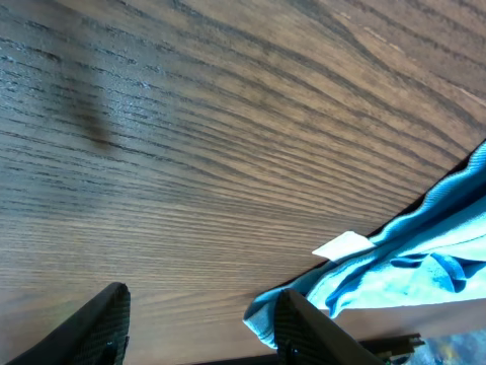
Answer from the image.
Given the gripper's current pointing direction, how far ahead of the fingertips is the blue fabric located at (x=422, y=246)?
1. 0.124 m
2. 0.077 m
2.

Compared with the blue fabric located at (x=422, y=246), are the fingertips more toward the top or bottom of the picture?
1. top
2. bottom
2.

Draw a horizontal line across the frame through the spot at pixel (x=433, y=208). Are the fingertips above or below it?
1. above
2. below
2.

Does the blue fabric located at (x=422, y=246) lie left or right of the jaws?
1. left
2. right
2.

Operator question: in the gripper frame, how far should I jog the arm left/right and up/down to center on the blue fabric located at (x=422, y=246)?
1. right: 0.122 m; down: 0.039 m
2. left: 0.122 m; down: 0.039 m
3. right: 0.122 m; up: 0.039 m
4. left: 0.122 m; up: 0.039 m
1.

